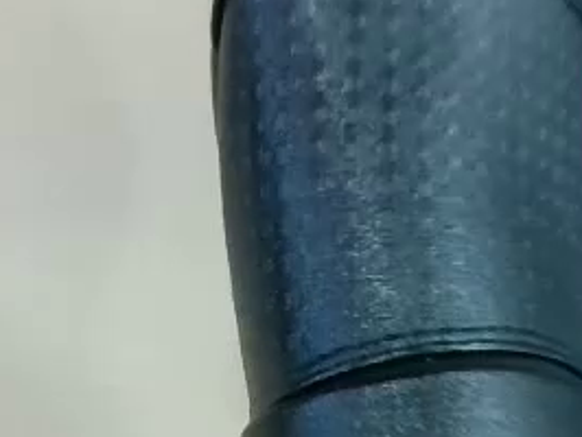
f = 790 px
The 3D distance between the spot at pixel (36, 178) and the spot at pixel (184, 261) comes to 69 mm.
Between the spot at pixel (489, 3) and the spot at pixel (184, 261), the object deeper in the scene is the spot at pixel (184, 261).
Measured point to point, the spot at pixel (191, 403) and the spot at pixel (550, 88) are 228 mm apart.
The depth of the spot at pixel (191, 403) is 318 mm.
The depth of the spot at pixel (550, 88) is 132 mm.
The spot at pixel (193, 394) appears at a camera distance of 319 mm.
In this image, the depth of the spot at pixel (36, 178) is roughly 307 mm.
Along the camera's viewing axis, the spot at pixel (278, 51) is 133 mm out.
